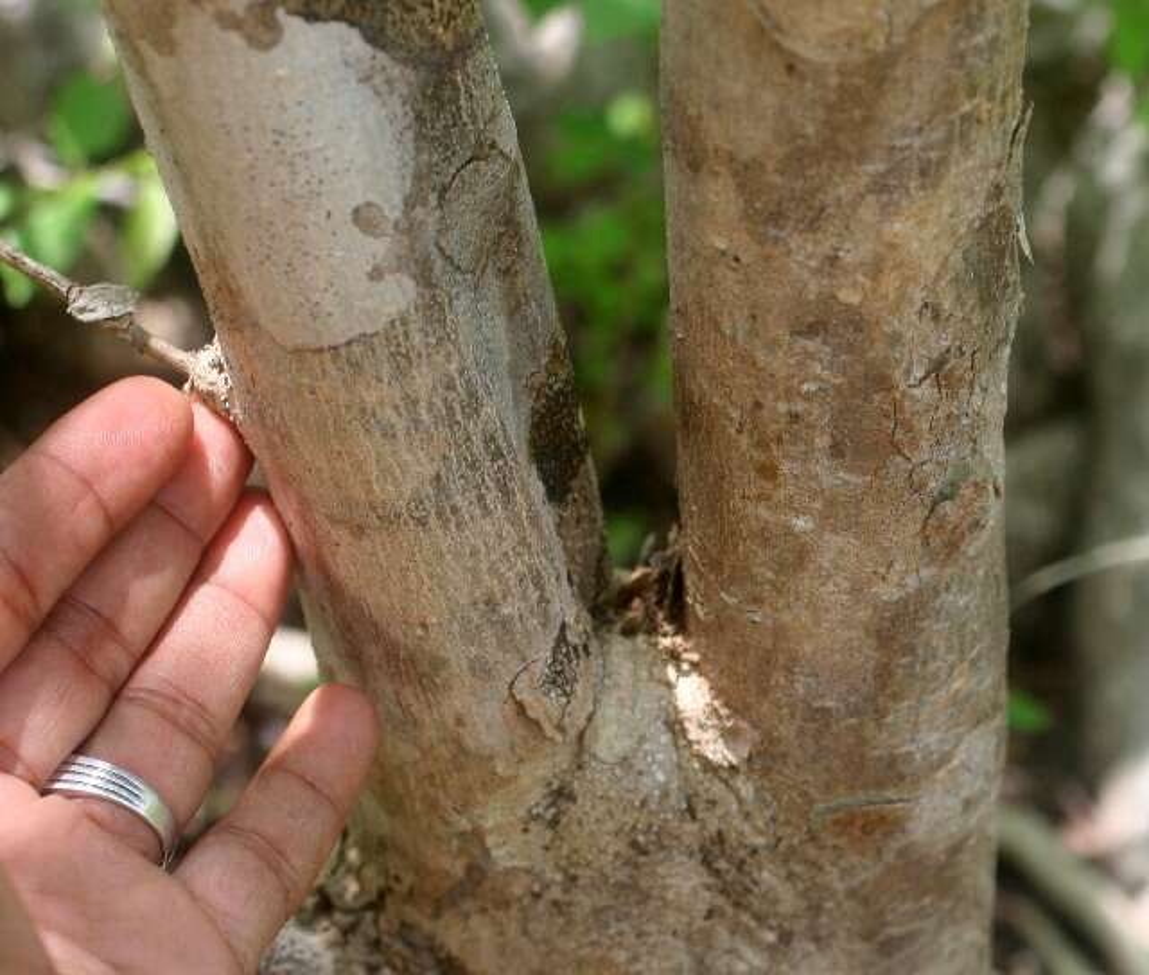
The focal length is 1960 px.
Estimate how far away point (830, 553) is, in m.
0.280
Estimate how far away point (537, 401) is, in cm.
29.5
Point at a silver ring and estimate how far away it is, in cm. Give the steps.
Location: (119, 794)
Endpoints: (63, 764), (175, 830)
Apparent size = √((175 − 63)² + (830 − 764)²) = 130 px
Actual size ≈ 2.0 cm
Distance = focal length × actual size / apparent size = 1960 × 2.0 / 130 = 30.2 cm
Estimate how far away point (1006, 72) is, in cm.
24.4
